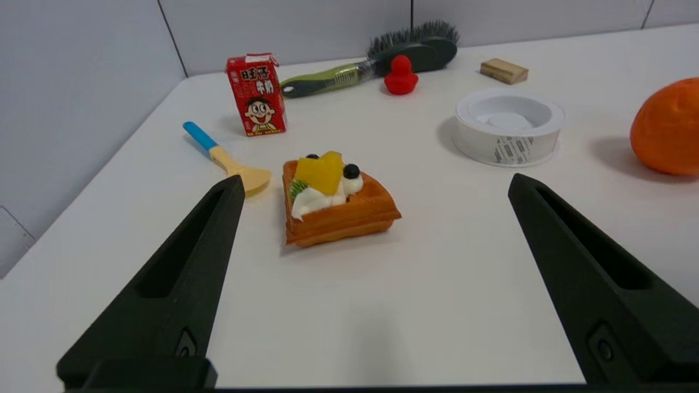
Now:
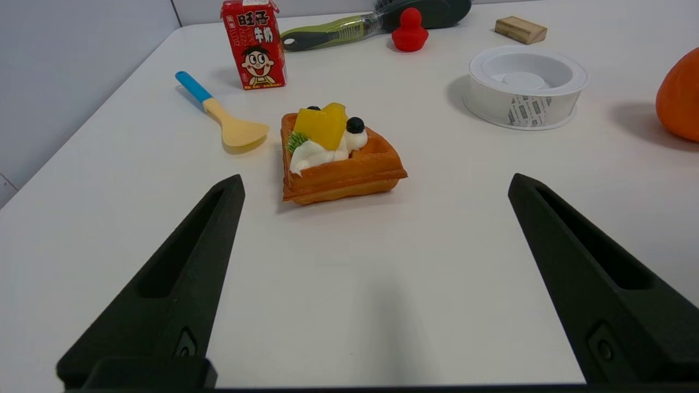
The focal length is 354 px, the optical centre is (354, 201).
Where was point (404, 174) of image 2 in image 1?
[398, 215]
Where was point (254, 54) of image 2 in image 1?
[256, 104]
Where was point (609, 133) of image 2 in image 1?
[590, 167]
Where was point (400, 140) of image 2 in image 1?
[394, 180]
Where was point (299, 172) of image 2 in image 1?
[300, 217]
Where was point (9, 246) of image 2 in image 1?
[28, 295]
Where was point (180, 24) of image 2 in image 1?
[186, 74]
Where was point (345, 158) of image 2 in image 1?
[342, 202]
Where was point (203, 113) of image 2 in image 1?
[210, 160]
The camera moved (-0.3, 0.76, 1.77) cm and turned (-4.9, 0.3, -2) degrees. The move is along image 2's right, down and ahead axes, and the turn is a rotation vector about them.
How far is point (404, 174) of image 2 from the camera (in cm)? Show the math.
In image 1: (398, 215)
Lens distortion: small
Without the rotation = (398, 215) rotated by (4.9, -0.3, 2) degrees = (396, 186)
Disparity in y = 186 - 174 = 12 px
Pixels from centre = 186 - 201 = -15 px
Depth = (focal length · move down - pixels from centre · move ahead) / disparity = (354 · 0.76 - (-15) · 1.77) / 12 = (269.04 - (-26.55)) / 12 = 295.59 / 12 = 24.6 cm
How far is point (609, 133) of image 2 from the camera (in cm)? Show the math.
In image 1: (590, 167)
Lens distortion: small
Without the rotation = (590, 167) rotated by (4.9, -0.3, 2) degrees = (591, 145)
Disparity in x = 591 - 609 = -18 px
Pixels from centre = 591 - 354 = 237 px
Depth = (focal length · move right - pixels from centre · move ahead) / disparity = (354 · (-0.3) - 237 · 1.77) / (-18) = (-106.2 - 419.49) / (-18) = -525.69 / (-18) = 29.2 cm
